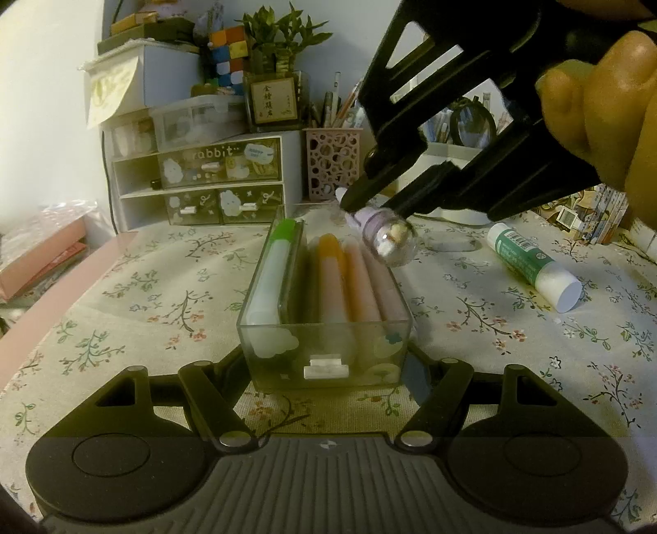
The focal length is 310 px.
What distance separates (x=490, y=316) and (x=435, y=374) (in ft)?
0.383

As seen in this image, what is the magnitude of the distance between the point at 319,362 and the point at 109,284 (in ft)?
0.713

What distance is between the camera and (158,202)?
0.354 meters

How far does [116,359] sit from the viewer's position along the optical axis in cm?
15.2

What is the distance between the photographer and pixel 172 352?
0.524 feet

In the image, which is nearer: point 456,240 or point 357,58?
point 456,240

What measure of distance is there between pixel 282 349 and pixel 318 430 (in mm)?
40

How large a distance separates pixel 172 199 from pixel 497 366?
0.349 m

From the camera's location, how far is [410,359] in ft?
0.376

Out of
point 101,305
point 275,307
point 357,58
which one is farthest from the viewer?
point 357,58

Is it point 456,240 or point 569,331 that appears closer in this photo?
point 569,331

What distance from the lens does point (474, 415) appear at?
119 mm

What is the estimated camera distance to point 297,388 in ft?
0.442

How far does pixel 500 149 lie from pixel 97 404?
0.580 ft

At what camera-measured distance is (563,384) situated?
0.417ft

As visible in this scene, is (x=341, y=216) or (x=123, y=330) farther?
(x=341, y=216)

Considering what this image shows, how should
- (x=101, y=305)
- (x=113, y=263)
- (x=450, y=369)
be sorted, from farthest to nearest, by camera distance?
(x=113, y=263) → (x=101, y=305) → (x=450, y=369)

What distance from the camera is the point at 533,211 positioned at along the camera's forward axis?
13.93 inches

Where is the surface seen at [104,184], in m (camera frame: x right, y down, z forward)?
(-0.410, -0.169, 0.432)

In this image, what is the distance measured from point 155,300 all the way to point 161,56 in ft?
0.813

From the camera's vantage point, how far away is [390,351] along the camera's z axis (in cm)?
12.5

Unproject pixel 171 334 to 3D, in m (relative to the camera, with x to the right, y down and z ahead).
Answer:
(-0.099, 0.037, 0.173)

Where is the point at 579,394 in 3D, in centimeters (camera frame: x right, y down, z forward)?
(14.1, 6.6, 11.8)
